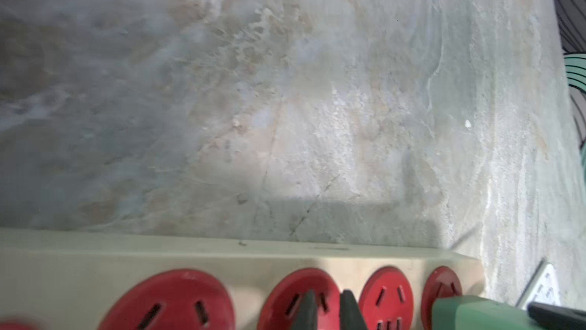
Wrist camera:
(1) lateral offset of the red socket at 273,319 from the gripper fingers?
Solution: 1.9 cm left.
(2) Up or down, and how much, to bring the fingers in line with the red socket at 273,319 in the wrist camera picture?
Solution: 0.3 cm down.
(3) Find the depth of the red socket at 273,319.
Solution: 9.2 cm.
